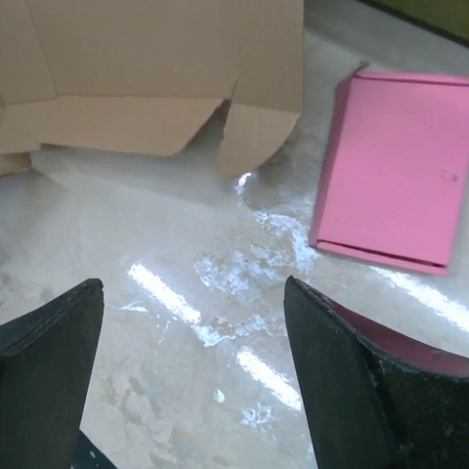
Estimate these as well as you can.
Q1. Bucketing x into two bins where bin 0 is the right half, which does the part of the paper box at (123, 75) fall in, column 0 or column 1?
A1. Column 1

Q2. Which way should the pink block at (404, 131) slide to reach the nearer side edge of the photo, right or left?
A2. Right

